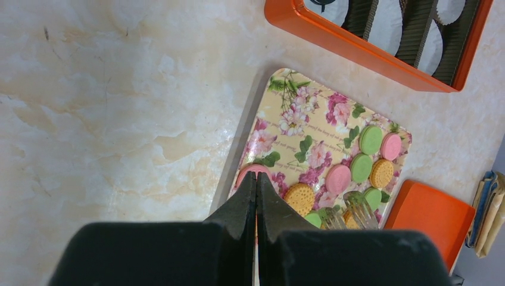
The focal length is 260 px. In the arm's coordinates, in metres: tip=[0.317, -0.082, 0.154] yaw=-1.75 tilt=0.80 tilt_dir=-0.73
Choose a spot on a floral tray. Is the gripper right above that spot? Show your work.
Floral tray: pixel (311, 121)
Where the gripper would land: (193, 137)
Gap right in the picture ≈ 0.151 m
Gap up in the picture ≈ 0.008 m
Picture right, in the arm's axes = (cos(yaw), sin(yaw)) = (cos(-1.75), sin(-1.75)) = (-0.178, -0.984)
Picture up, in the arm's axes = (-sin(yaw), cos(yaw)) = (0.984, -0.178)
Move = gap right × picture right + gap up × picture up = 0.151 × (-0.178, -0.984) + 0.008 × (0.984, -0.178) = (-0.019, -0.150) m
Target = tip + move = (0.317, -0.082) + (-0.019, -0.150) = (0.298, -0.232) m
Length of the move = √((-0.019)² + (-0.150)²) = 0.151 m
Lined up (within 0.02 m)? 0.151 ≥ 0.02, so no
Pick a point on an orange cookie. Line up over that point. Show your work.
Orange cookie: pixel (300, 198)
Where the gripper would land: (193, 137)
Gap right in the picture ≈ 0.133 m
Gap up in the picture ≈ -0.091 m
Picture right, in the arm's axes = (cos(yaw), sin(yaw)) = (cos(-1.75), sin(-1.75)) = (-0.178, -0.984)
Picture up, in the arm's axes = (-sin(yaw), cos(yaw)) = (0.984, -0.178)
Move = gap right × picture right + gap up × picture up = 0.133 × (-0.178, -0.984) + (-0.091) × (0.984, -0.178) = (-0.113, -0.115) m
Target = tip + move = (0.317, -0.082) + (-0.113, -0.115) = (0.204, -0.197) m
Length of the move = √((-0.113)² + (-0.115)²) = 0.161 m
Lined up before moving (within 0.02 m)? 0.161 ≥ 0.02, so no
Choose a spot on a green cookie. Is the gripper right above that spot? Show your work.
Green cookie: pixel (370, 138)
Where the gripper would land: (193, 137)
Gap right in the picture ≈ 0.261 m
Gap up in the picture ≈ -0.023 m
Picture right, in the arm's axes = (cos(yaw), sin(yaw)) = (cos(-1.75), sin(-1.75)) = (-0.178, -0.984)
Picture up, in the arm's axes = (-sin(yaw), cos(yaw)) = (0.984, -0.178)
Move = gap right × picture right + gap up × picture up = 0.261 × (-0.178, -0.984) + (-0.023) × (0.984, -0.178) = (-0.069, -0.253) m
Target = tip + move = (0.317, -0.082) + (-0.069, -0.253) = (0.248, -0.335) m
Length of the move = √((-0.069)² + (-0.253)²) = 0.262 m
Lined up (within 0.02 m)? 0.262 ≥ 0.02, so no
